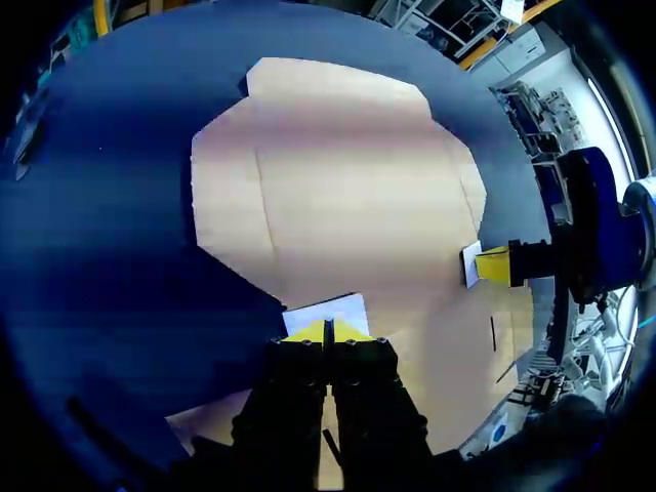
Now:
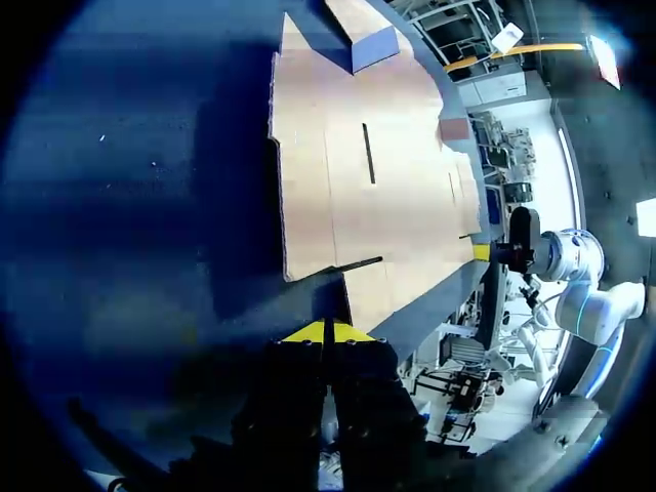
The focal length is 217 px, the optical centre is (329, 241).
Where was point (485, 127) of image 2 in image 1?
[522, 99]
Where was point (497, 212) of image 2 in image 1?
[558, 190]
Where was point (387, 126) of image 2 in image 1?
hidden
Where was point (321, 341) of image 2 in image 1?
on the gripper
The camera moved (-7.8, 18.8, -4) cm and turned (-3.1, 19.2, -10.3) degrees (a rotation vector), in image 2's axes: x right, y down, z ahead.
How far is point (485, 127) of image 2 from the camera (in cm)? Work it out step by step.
Same point in image 1: (522, 99)
Lens distortion: too large to triangulate
Estimated depth ≈ 307.0 cm
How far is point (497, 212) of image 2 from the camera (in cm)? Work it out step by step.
Same point in image 1: (558, 190)
Lens distortion: too large to triangulate
Estimated depth ≈ 323.6 cm
